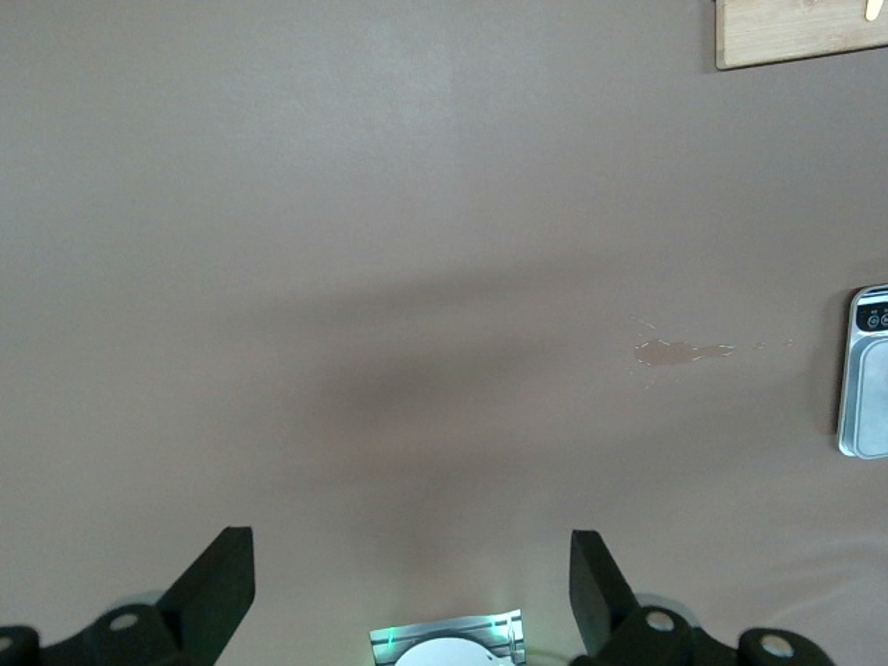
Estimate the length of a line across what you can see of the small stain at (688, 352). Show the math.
True span ≈ 11.1 cm
Endpoints: (636, 352), (733, 352)
Apparent span = 733 - 636 = 97 px
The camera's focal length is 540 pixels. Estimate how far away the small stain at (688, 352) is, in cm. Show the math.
Depth = focal length · true span / apparent span = 540 · 11.1 / 97 = 61.8 cm
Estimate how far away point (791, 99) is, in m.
0.52
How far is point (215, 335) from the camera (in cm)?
55.4
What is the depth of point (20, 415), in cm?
56.7
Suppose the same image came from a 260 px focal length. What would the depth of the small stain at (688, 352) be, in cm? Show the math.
Depth = focal length · true span / apparent span = 260 · 11.1 / 97 = 29.8 cm
